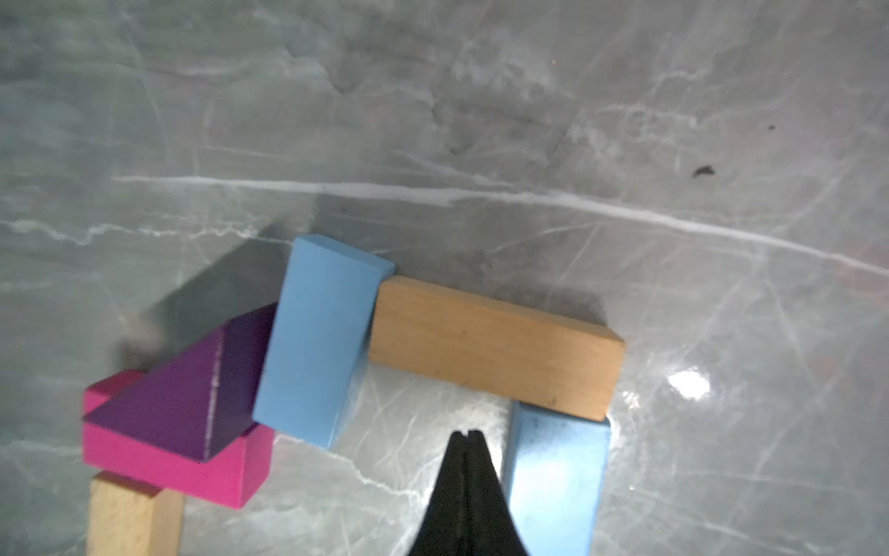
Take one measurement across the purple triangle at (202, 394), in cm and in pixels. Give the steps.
True size ≈ 3.0 cm
Edges: (176, 356), (233, 440)
Apparent size = √((233 - 176)² + (440 - 356)²) = 102 px
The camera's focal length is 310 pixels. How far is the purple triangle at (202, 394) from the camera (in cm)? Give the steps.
Depth = focal length × true size / apparent size = 310 × 3.0 / 102 = 9.1 cm
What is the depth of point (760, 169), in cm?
9.6
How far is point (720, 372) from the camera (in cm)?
10.5
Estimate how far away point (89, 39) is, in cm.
10.9
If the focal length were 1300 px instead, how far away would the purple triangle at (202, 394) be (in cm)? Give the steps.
Depth = focal length × true size / apparent size = 1300 × 3.0 / 102 = 38.2 cm
